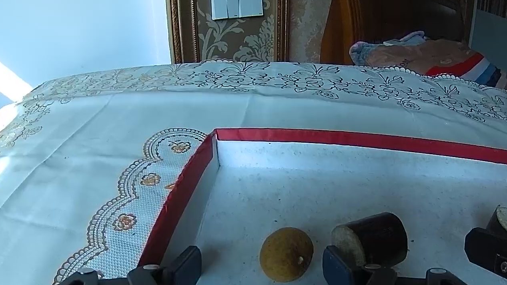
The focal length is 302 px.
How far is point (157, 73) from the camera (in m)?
0.474
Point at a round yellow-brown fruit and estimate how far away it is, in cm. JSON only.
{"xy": [286, 254], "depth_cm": 15.0}
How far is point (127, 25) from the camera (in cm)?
63.2
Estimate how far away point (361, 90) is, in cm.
41.2
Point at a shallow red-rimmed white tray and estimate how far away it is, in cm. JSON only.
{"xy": [346, 142], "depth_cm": 23.1}
